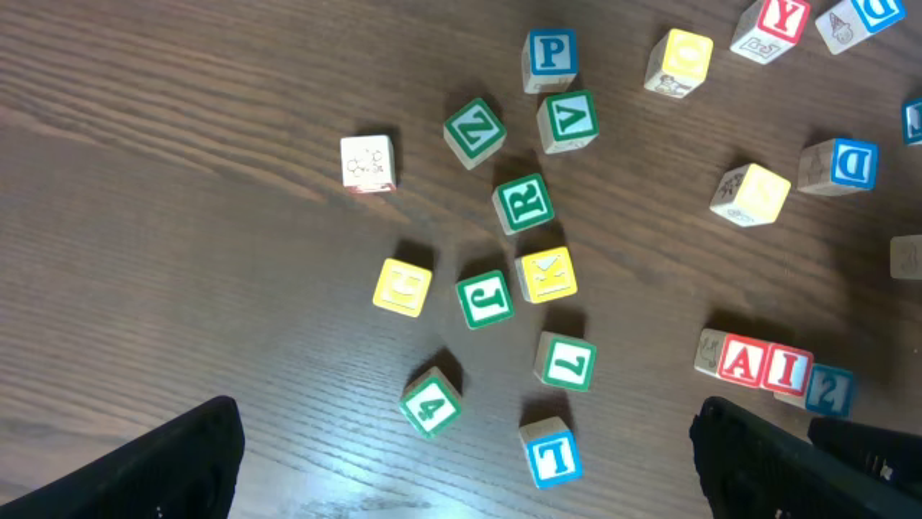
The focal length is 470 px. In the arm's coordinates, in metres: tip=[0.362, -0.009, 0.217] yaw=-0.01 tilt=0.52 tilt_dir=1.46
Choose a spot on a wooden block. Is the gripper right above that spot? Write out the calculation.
Wooden block: at (430, 398)
Going straight down, the gripper lands at: (442, 329)
Gap right in the image ≈ -0.008 m
Gap up in the image ≈ -0.040 m
Image right, in the arm's axes = (cos(yaw), sin(yaw)) = (cos(-0.01), sin(-0.01)) = (1.000, -0.010)
Image up, in the arm's axes = (-sin(yaw), cos(yaw)) = (0.010, 1.000)
Move = gap right * image right + gap up * image up = -0.008 * (1.000, -0.010) + (-0.040) * (0.010, 1.000) = (-0.008, -0.040) m
Target = tip + move = (0.362, -0.009) + (-0.008, -0.040) = (0.354, -0.049) m
Length of the move = sqrt((-0.008)^2 + (-0.040)^2) = 0.041 m
Lined up (within 0.02 m)? 0.041 >= 0.02, so no
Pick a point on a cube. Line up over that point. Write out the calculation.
Cube: at (549, 441)
Going straight down, the gripper lands at: (442, 329)
Gap right in the image ≈ 0.067 m
Gap up in the image ≈ -0.066 m
Image right, in the arm's axes = (cos(yaw), sin(yaw)) = (cos(-0.01), sin(-0.01)) = (1.000, -0.010)
Image up, in the arm's axes = (-sin(yaw), cos(yaw)) = (0.010, 1.000)
Move = gap right * image right + gap up * image up = 0.067 * (1.000, -0.010) + (-0.066) * (0.010, 1.000) = (0.066, -0.067) m
Target = tip + move = (0.362, -0.009) + (0.066, -0.067) = (0.428, -0.076) m
Length of the move = sqrt(0.066^2 + (-0.067)^2) = 0.094 m
Lined up already (within 0.02 m)? 0.094 >= 0.02, so no
